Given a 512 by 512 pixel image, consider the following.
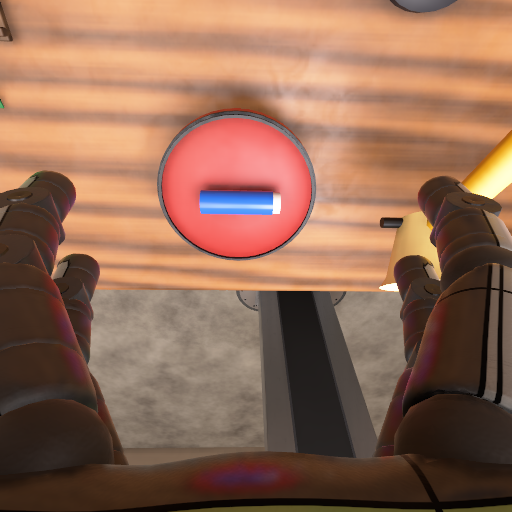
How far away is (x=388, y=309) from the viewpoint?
173.6cm

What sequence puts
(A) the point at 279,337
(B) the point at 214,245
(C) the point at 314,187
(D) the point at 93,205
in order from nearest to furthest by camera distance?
(C) the point at 314,187, (B) the point at 214,245, (D) the point at 93,205, (A) the point at 279,337

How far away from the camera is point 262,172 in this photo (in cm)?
35.1

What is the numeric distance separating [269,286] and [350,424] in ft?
1.747

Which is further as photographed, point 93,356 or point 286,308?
point 93,356

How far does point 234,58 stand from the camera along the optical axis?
0.344m

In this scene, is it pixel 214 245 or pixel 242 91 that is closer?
pixel 242 91

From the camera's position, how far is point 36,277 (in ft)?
0.224

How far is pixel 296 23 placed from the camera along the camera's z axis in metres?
0.328

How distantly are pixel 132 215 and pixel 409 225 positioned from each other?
1.141ft

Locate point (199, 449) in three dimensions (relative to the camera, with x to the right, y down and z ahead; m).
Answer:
(-0.445, 1.524, 2.536)

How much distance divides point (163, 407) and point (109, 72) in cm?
229.8

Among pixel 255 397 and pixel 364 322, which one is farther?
pixel 255 397

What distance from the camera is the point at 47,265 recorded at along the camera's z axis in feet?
0.274

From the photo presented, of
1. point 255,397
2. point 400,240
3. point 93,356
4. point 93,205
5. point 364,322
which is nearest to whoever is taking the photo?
point 400,240

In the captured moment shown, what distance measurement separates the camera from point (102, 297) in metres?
1.646

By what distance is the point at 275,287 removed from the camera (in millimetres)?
525

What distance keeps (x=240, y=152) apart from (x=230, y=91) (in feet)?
0.264

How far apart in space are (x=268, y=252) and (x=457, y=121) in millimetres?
275

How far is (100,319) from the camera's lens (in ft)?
5.687

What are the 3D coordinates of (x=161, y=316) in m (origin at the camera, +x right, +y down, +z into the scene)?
(-0.508, 0.325, 1.730)

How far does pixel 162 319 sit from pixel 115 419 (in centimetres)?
110.5

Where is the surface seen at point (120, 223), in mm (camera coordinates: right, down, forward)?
(-191, -46, 453)
